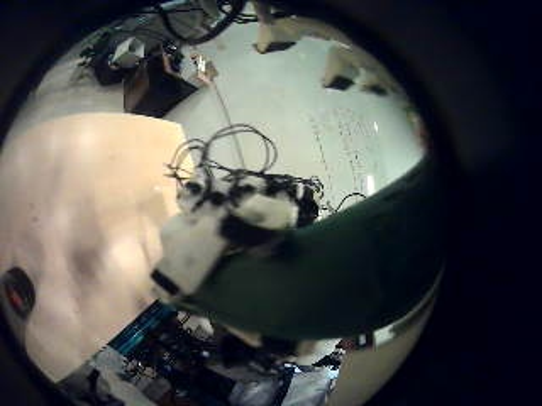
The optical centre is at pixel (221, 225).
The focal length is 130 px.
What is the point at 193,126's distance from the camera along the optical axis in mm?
1024

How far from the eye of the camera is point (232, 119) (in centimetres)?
86.8

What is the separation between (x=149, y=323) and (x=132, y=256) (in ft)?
1.022

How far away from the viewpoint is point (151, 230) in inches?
17.53

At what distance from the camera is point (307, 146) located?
71.8cm

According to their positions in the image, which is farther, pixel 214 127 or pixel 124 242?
pixel 214 127

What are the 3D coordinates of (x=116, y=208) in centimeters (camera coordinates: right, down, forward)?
(-33.9, -5.2, 33.6)

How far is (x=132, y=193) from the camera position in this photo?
0.390 metres

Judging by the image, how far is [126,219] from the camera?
0.365 m

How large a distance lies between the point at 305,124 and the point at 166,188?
1048 millimetres

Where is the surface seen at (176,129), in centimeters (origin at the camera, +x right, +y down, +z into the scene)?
(-24.7, -53.9, 58.5)

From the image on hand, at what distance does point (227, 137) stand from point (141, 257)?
108.7 cm

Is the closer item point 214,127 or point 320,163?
point 320,163

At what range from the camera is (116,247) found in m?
0.325

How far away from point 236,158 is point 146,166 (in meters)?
0.781

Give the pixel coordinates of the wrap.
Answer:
(348, 279)

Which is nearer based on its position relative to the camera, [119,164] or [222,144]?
[119,164]

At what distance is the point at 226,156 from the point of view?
1.027m
